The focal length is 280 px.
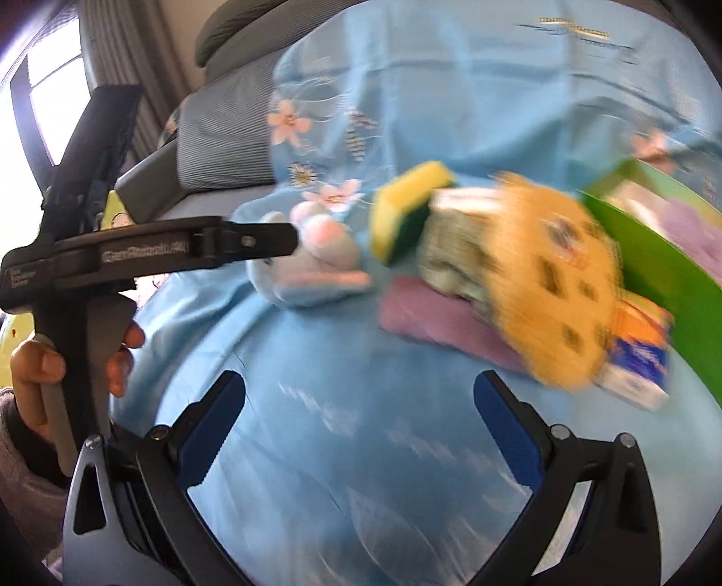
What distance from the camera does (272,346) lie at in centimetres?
22.0

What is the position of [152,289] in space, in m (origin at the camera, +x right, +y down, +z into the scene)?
(-0.321, -0.009, 0.334)

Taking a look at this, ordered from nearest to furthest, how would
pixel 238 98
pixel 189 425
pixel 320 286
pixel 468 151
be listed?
pixel 189 425
pixel 320 286
pixel 468 151
pixel 238 98

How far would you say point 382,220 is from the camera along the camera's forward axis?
0.206 metres

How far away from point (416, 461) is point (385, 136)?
1.392 ft

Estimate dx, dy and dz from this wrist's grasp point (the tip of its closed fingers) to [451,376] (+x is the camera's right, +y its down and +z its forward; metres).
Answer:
(0.056, 0.016, 0.037)

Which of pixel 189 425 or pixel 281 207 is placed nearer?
pixel 189 425

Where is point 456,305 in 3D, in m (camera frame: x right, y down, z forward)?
(0.063, 0.007, 0.178)

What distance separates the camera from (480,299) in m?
0.167

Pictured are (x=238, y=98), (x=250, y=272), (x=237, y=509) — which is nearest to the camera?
(x=237, y=509)

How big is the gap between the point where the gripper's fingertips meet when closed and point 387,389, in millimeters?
51

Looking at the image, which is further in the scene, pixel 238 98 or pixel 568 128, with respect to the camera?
pixel 238 98

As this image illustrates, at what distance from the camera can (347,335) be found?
212 mm

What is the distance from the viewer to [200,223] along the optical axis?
0.291 ft

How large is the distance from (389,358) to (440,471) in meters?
0.086

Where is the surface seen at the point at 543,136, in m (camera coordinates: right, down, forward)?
(0.221, -0.193, 0.243)

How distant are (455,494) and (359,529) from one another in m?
0.054

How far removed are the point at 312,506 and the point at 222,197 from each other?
65.7 centimetres

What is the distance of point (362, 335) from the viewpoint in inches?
8.21

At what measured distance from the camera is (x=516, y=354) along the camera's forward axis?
0.144m

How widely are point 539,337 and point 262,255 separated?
14.0 cm

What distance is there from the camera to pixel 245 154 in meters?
0.495

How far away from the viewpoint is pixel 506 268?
0.395 feet

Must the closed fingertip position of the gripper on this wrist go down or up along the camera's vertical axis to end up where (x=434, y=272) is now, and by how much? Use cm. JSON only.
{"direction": "up", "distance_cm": 5.1}

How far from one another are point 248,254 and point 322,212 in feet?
0.455

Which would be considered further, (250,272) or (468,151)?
(468,151)

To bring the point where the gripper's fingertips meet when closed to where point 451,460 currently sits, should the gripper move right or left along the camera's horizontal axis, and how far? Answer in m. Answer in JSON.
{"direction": "right", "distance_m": 0.048}
